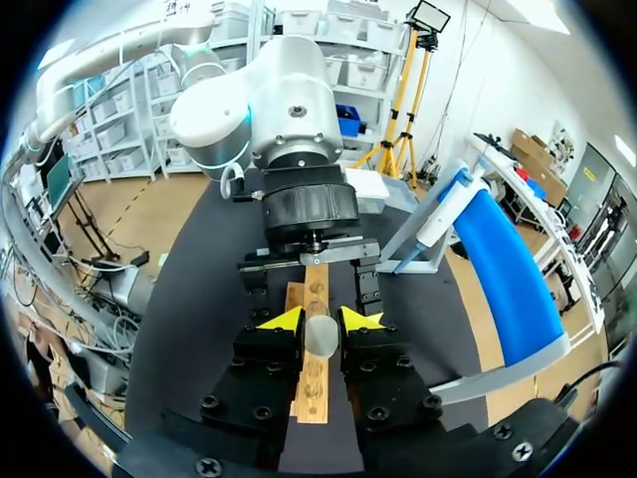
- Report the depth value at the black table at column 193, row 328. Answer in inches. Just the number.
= 11.8
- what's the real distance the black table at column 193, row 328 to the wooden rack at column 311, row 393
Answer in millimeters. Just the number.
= 246
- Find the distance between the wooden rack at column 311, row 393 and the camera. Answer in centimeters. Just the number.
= 19.5
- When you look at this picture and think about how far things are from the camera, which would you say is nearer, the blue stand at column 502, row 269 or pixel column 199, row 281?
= blue stand at column 502, row 269
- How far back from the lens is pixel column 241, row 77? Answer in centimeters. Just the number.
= 17.6
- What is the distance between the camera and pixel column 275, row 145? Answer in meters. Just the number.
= 0.172
